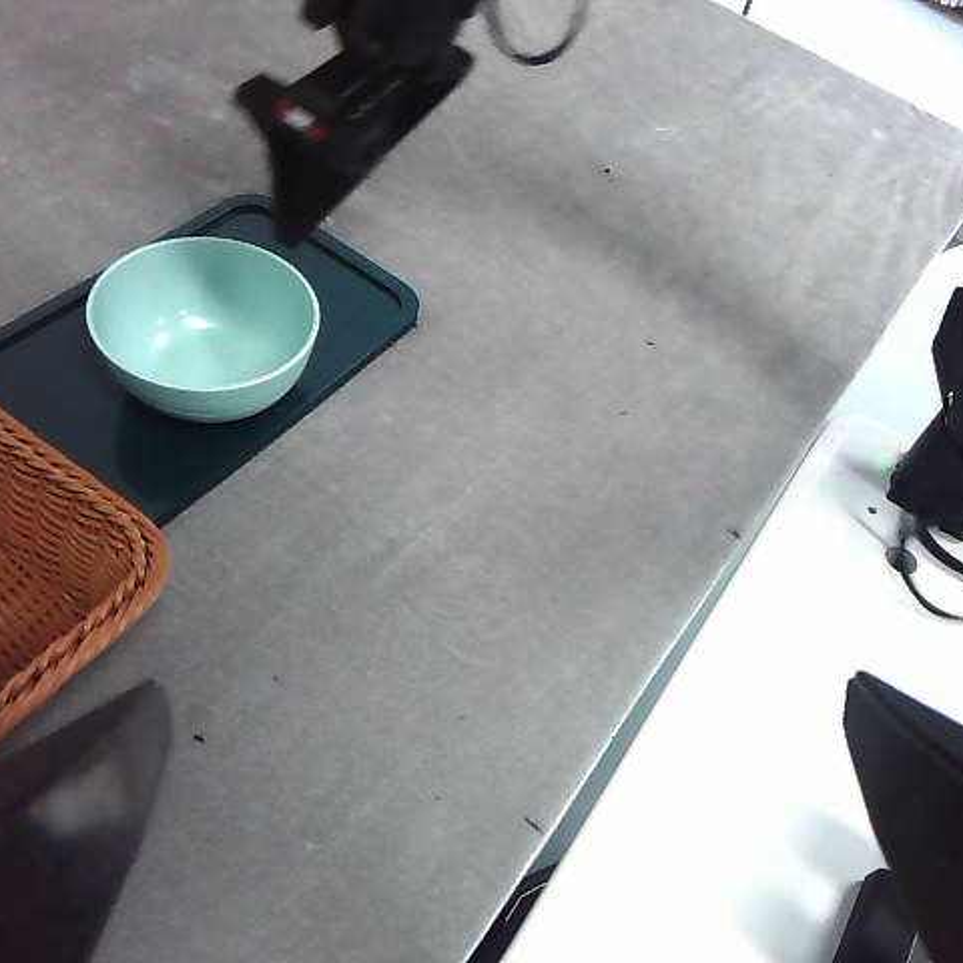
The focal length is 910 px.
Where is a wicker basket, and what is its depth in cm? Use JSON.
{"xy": [47, 562], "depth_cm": 44.2}
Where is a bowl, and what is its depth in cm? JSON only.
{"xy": [203, 322], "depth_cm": 56.3}
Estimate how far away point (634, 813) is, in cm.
44.2
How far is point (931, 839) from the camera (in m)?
0.10
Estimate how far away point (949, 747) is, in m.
0.10
